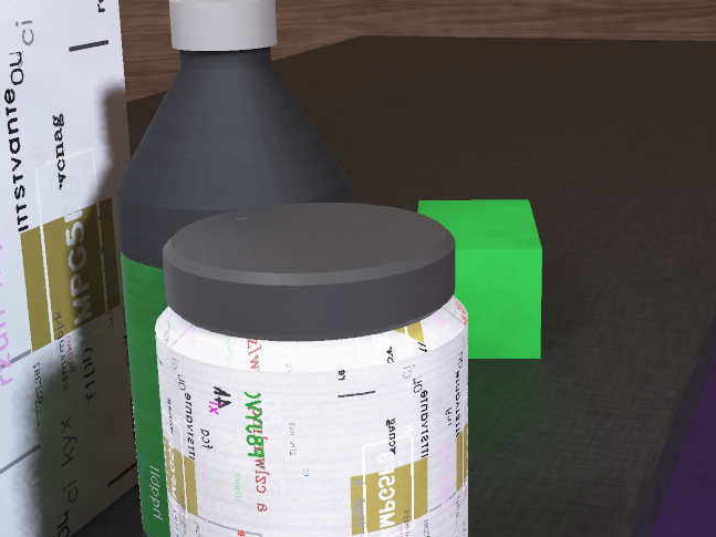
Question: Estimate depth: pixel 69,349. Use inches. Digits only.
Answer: 16.0

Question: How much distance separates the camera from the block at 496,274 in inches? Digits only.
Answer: 22.0

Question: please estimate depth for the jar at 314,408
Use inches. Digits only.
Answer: 10.3

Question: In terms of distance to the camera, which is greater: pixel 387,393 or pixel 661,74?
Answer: pixel 661,74

